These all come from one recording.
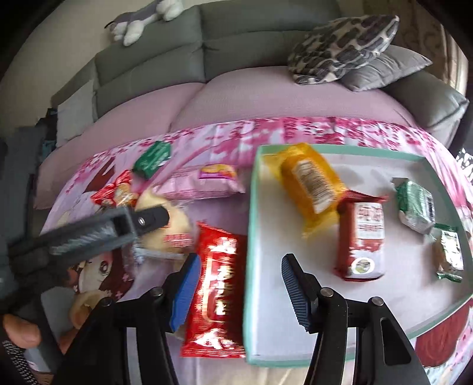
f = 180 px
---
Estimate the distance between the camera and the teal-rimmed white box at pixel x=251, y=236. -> The depth is 0.150 metres.
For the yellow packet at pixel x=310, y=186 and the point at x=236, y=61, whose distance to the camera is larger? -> the point at x=236, y=61
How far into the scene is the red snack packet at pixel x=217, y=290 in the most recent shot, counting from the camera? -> It's 0.132 metres away.
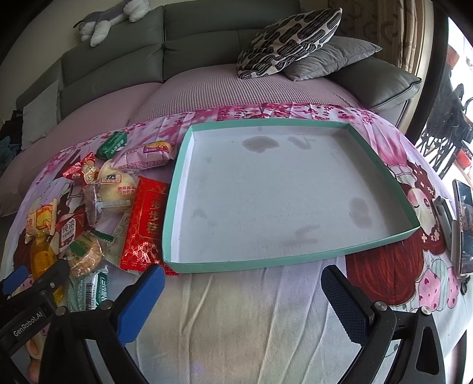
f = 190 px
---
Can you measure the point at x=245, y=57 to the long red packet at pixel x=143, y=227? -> That's roughly 0.618 metres.
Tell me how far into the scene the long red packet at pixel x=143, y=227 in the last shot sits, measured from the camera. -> That's 0.176 metres.
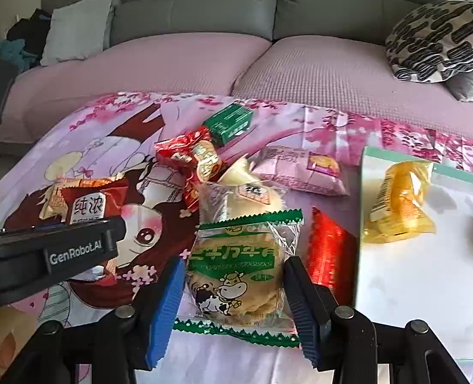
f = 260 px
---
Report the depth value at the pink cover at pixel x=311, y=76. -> The camera is 0.486 metres from the pink cover at pixel x=311, y=76.
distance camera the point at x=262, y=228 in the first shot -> 0.183 metres or so.
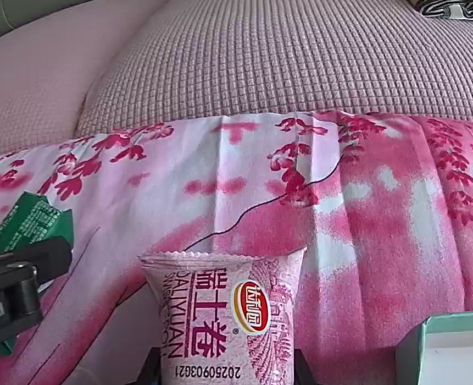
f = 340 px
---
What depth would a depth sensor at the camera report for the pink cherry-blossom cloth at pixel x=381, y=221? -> That's 0.150 metres.
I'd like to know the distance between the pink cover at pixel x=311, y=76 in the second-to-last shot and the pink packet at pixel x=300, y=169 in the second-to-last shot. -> 0.326 metres or so.
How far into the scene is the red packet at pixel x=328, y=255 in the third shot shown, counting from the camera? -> It's 0.192 metres away.
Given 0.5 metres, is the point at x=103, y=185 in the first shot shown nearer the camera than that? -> yes
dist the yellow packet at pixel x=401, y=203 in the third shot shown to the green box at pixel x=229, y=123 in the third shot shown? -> I get 0.235 metres.
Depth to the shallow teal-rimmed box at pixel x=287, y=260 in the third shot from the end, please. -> 0.153 metres or so.
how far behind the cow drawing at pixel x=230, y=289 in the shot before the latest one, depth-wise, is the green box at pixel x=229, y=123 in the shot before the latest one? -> The green box at pixel x=229, y=123 in the shot before the latest one is 0.231 metres farther back.
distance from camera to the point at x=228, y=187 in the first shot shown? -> Around 0.189 metres.
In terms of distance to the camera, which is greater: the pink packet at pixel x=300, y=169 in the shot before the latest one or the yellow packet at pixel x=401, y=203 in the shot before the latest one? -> The pink packet is further away.
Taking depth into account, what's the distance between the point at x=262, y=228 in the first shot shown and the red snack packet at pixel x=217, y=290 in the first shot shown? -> Close to 0.078 metres.
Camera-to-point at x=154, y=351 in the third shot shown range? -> The camera is 0.065 metres from the point at x=154, y=351 in the third shot shown.
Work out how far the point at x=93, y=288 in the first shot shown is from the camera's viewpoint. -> Roughly 0.169 metres.
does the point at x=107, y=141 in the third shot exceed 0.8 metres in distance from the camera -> no
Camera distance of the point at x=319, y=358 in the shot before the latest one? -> I'd estimate 0.064 metres.
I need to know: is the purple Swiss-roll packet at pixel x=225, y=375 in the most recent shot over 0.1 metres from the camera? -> no
